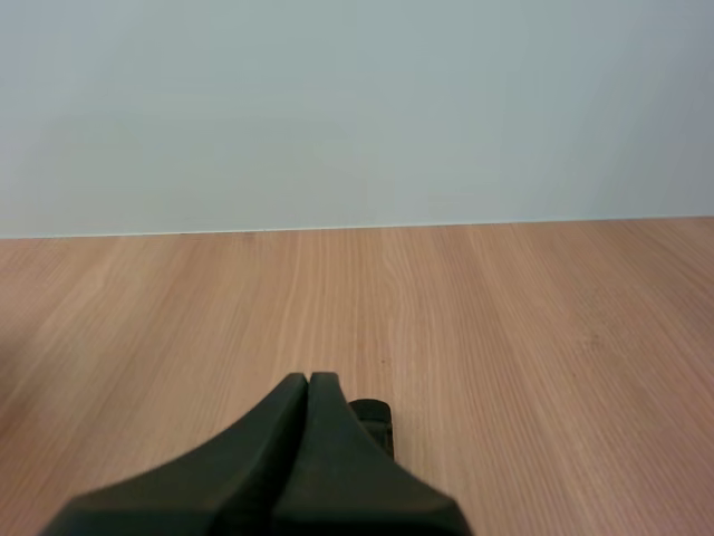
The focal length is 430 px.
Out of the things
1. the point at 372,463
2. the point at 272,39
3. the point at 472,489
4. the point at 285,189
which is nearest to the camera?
the point at 372,463

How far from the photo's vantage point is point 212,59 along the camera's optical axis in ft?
1.115

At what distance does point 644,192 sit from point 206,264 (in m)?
0.415

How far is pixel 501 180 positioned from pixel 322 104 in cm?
17.6

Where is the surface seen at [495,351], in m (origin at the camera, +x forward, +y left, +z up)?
(0.294, -0.093, -0.054)

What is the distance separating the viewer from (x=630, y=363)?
28.0 cm

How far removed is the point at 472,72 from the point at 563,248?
174 millimetres

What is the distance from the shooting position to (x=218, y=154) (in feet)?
1.267

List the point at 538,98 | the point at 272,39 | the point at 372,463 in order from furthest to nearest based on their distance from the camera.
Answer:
the point at 538,98, the point at 272,39, the point at 372,463

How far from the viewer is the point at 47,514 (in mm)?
214

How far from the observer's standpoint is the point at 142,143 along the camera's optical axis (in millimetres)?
380

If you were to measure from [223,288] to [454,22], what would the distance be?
0.278 metres

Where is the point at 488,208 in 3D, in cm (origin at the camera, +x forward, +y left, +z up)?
(41.8, -12.4, 6.2)

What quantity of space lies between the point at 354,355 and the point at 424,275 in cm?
10.7

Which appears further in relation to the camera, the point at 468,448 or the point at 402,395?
the point at 402,395

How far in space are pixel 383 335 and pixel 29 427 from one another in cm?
22.7

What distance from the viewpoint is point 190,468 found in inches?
2.45

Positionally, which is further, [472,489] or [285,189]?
[285,189]

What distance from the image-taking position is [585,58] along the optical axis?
340mm

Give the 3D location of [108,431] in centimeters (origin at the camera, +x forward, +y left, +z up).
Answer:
(25.2, 14.8, -9.4)

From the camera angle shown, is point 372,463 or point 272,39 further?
point 272,39

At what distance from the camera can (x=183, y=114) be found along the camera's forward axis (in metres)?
0.365

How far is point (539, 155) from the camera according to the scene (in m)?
0.387
